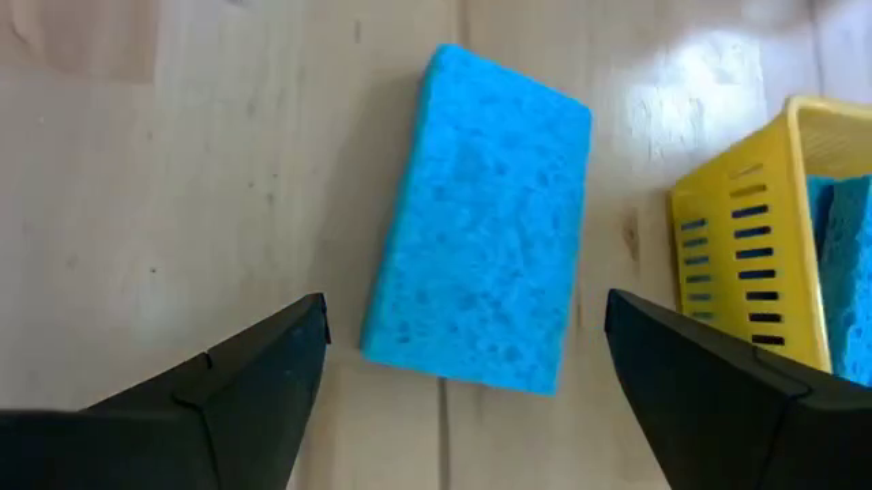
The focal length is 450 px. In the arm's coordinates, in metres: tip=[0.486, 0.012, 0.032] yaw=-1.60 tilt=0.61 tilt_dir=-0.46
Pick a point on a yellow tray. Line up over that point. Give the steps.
Yellow tray: pixel (756, 232)
Spot straight below the gripper: (448, 317)
Offset right in the image ≈ 0.102 m
Offset up in the image ≈ 0.028 m
Image right, in the arm's axes = (cos(yaw), sin(yaw)) = (cos(-1.60), sin(-1.60)) = (-0.029, -1.000)
Image up, in the arm's axes = (-sin(yaw), cos(yaw)) = (1.000, -0.029)
Move = offset right × image right + offset up × image up = 0.102 × (-0.029, -1.000) + 0.028 × (1.000, -0.029) = (0.025, -0.103) m
Goal = tip + move = (0.486, 0.012) + (0.025, -0.103) = (0.511, -0.091) m
Distance to move = √(0.025² + (-0.103)²) = 0.106 m
Already lined up (within 0.02 m)? 0.106 ≥ 0.02, so no
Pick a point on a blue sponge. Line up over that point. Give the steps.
Blue sponge: pixel (476, 225)
Spot straight below the gripper: (448, 317)
Offset right in the image ≈ 0.008 m
Offset up in the image ≈ 0.027 m
Image right, in the arm's axes = (cos(yaw), sin(yaw)) = (cos(-1.60), sin(-1.60)) = (-0.029, -1.000)
Image up, in the arm's axes = (-sin(yaw), cos(yaw)) = (1.000, -0.029)
Move = offset right × image right + offset up × image up = 0.008 × (-0.029, -1.000) + 0.027 × (1.000, -0.029) = (0.027, -0.009) m
Goal = tip + move = (0.486, 0.012) + (0.027, -0.009) = (0.513, 0.003) m
Distance to move = √(0.027² + (-0.009)²) = 0.028 m
Already lined up (within 0.02 m)? 0.028 ≥ 0.02, so no
